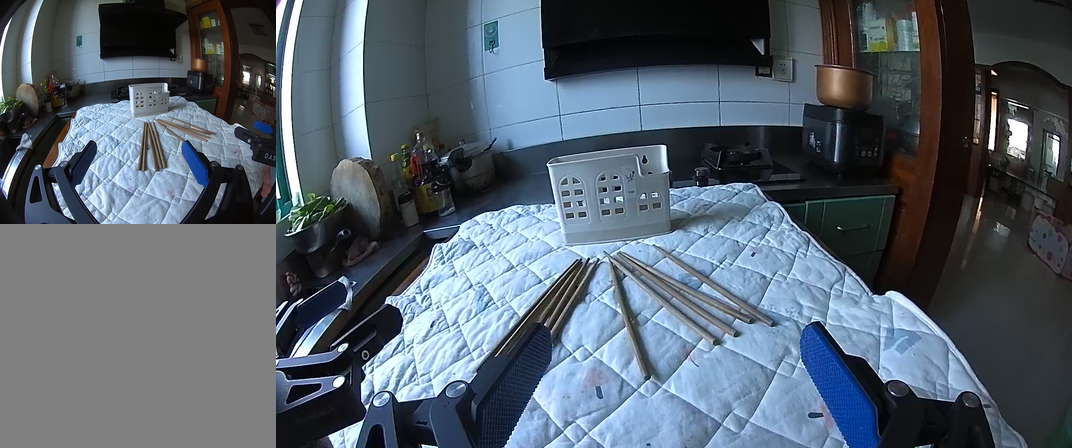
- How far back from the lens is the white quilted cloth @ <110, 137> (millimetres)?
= 352
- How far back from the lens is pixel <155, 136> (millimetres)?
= 353
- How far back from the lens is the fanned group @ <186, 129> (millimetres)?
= 380
